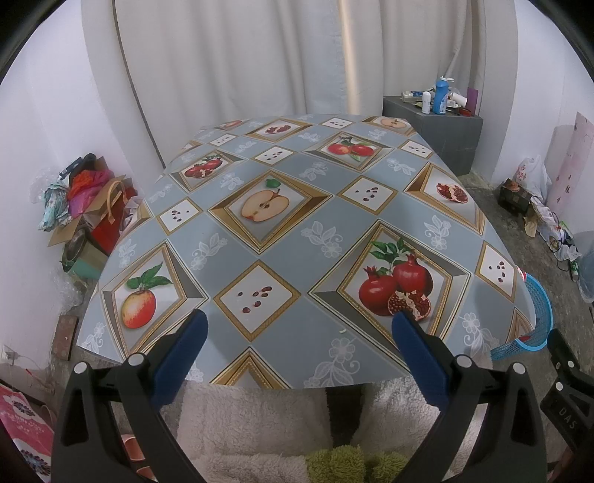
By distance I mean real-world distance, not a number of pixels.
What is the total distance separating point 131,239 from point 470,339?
0.471 metres

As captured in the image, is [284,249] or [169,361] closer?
[169,361]

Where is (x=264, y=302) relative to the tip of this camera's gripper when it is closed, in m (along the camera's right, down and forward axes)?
(-0.032, 0.016, 0.089)

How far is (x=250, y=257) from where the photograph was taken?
0.259 meters

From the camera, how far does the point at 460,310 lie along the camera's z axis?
18.1 cm

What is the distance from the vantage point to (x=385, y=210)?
28.2 cm

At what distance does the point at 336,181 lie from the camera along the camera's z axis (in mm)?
333

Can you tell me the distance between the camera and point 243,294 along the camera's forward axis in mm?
228

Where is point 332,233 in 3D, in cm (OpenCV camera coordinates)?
(4.2, -2.0, 26.6)

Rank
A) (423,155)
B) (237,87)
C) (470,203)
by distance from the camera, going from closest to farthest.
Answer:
(470,203), (423,155), (237,87)

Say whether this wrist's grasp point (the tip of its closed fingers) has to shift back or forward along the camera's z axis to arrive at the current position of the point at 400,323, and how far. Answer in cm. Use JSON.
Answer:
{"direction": "back", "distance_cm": 3.1}

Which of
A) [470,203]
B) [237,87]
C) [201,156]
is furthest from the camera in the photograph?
[237,87]

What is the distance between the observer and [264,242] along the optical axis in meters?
0.270

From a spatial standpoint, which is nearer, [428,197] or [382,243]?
[382,243]

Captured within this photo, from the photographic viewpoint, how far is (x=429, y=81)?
0.893 meters

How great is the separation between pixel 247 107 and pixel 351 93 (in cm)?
53.7

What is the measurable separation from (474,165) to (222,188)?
1.528 m

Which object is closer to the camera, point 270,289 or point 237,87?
point 270,289

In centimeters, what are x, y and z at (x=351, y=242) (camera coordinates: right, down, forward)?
(6.2, -1.0, 25.6)

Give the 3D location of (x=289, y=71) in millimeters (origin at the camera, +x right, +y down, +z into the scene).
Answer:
(-37, -888, 874)

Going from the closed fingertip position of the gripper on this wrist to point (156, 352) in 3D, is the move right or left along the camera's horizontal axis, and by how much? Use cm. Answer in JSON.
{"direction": "left", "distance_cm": 5.3}

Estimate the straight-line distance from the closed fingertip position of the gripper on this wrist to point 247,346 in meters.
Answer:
0.092

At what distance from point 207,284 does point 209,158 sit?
0.334 metres

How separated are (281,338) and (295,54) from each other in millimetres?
1207

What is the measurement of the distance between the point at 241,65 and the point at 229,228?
102.0cm

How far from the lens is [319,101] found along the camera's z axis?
1.002 meters

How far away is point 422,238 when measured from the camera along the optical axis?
246 mm
